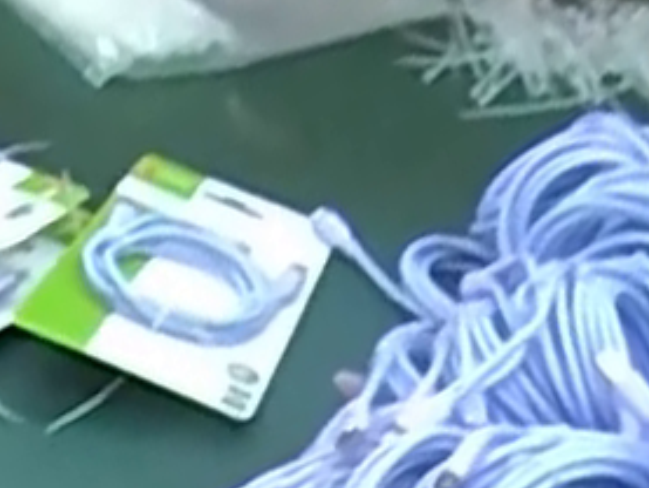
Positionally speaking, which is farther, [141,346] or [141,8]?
[141,8]

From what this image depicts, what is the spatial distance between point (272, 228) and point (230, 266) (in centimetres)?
4.8

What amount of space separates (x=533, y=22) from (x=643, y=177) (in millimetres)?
359

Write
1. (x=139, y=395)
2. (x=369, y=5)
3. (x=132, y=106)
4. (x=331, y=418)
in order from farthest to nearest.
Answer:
1. (x=369, y=5)
2. (x=132, y=106)
3. (x=139, y=395)
4. (x=331, y=418)

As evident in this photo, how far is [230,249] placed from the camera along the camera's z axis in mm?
715

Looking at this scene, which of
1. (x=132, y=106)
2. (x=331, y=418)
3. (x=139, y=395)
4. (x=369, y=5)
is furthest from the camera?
(x=369, y=5)

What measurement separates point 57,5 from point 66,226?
27.8cm

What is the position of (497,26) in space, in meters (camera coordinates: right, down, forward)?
(0.103, -0.129, 0.987)

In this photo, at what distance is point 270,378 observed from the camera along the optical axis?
0.646 m

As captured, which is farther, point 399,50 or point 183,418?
point 399,50

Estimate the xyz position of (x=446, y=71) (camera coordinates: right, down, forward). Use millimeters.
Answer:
(67, -95, 915)

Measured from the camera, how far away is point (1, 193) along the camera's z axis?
0.687m

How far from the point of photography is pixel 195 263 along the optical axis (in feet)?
2.283

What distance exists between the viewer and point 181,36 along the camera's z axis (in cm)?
90.1

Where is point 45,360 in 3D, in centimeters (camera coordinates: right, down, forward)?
(-11.0, 4.6, 63.8)

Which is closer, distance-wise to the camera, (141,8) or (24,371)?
(24,371)

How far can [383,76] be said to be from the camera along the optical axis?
903mm

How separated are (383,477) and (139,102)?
42.9 cm

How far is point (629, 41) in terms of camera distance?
0.983 meters

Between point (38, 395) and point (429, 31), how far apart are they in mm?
398

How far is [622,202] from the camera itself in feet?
2.096

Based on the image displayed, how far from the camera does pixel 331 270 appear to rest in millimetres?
729

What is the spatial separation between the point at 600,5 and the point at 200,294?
44.7 cm
